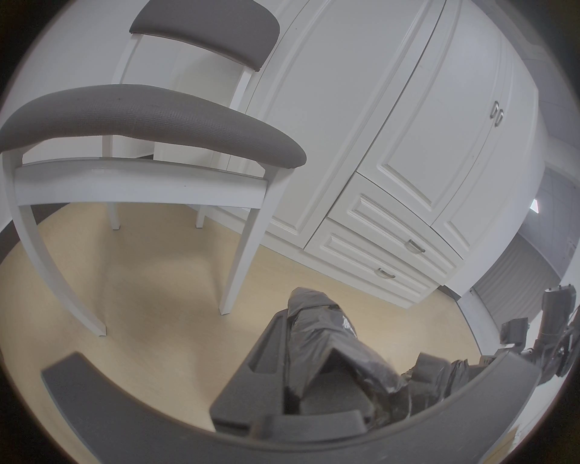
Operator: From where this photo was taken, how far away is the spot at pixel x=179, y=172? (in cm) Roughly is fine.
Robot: 12 cm or so.
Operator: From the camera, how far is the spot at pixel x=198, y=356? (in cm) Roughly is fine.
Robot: 27 cm, roughly.
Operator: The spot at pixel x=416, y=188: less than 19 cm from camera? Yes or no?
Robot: No
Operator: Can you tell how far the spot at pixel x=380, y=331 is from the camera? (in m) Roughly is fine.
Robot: Around 0.56 m.
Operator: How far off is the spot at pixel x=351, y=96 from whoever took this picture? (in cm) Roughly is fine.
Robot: Estimated at 35 cm.
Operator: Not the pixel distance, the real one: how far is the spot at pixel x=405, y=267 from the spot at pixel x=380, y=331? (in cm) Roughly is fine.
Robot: Looks like 31 cm.
